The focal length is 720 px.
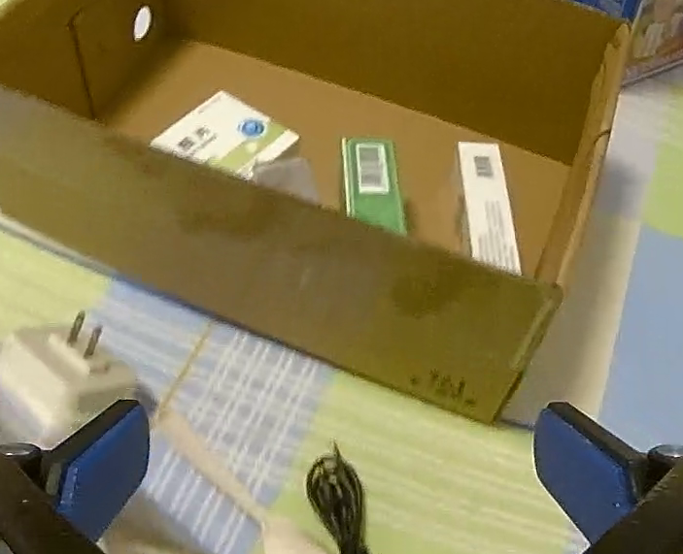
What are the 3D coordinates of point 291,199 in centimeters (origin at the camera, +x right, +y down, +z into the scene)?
(-2.0, -3.1, 29.1)

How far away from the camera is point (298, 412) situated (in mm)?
378

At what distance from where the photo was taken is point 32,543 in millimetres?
69

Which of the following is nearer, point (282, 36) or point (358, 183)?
point (358, 183)

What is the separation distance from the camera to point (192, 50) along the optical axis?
52.8 cm

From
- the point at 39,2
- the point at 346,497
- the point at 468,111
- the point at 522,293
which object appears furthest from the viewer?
the point at 468,111

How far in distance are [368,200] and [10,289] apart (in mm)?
221

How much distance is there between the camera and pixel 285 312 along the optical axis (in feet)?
1.207

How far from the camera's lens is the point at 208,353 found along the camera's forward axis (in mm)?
394

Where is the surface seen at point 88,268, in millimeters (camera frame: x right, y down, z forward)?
(-152, -4, 420)

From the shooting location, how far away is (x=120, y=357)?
0.388 m

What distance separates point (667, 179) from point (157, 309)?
14.29 inches

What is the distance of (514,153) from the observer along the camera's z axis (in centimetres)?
48.5

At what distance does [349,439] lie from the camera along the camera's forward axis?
0.371 meters

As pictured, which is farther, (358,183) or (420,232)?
(420,232)

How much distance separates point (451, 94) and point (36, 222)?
28.3 centimetres

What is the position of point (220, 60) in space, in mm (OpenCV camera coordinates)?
(-92, -162, 524)

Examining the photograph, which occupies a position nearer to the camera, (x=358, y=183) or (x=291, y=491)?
(x=291, y=491)

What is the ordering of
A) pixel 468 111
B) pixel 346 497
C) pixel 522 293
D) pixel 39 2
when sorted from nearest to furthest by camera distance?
1. pixel 522 293
2. pixel 346 497
3. pixel 39 2
4. pixel 468 111

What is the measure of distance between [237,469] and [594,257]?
0.256 m

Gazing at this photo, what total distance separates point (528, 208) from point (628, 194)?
82 mm

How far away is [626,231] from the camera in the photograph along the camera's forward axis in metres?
0.459

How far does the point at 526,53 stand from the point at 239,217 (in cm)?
22.5
